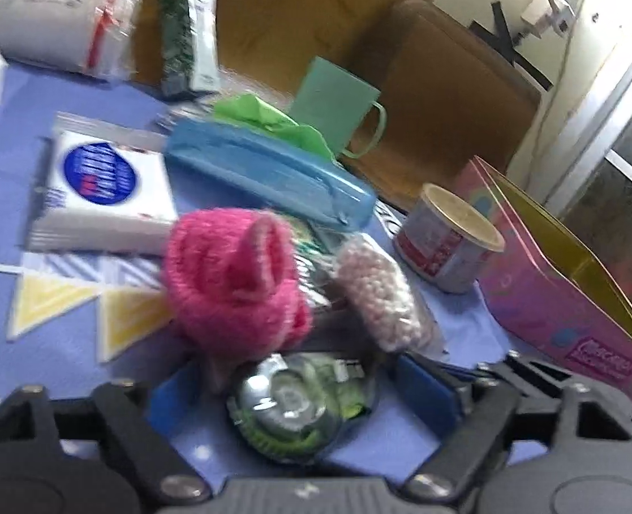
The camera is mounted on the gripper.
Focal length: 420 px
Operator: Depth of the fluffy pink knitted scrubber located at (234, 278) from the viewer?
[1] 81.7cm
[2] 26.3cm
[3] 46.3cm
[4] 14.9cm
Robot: 4
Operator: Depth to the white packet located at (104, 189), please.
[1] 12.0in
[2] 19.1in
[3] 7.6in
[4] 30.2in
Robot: 3
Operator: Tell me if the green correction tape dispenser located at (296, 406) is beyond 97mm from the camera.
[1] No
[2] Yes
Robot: 2
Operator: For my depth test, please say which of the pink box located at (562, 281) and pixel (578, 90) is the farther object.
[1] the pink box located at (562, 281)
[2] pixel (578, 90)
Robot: 2
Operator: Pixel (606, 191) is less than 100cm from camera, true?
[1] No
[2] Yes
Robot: 2
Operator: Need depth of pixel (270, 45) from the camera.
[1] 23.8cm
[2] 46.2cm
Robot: 2
